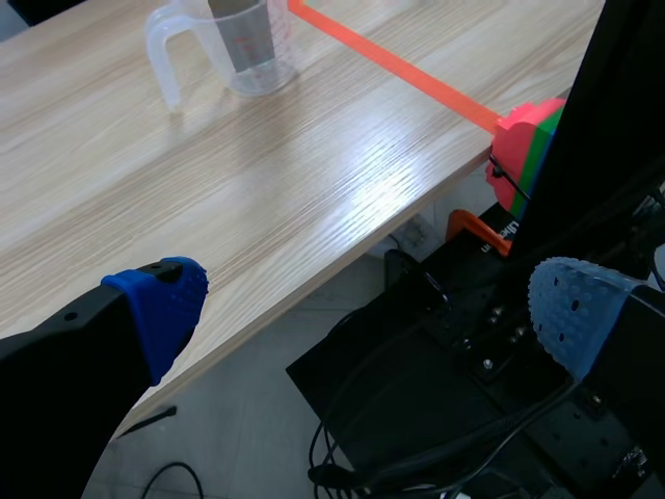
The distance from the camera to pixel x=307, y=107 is 37.7 centimeters.
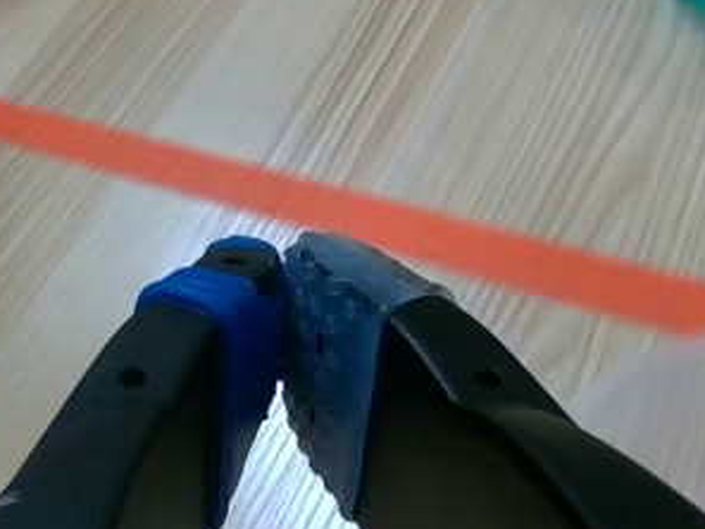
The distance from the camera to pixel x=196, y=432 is 9.1 centimeters.
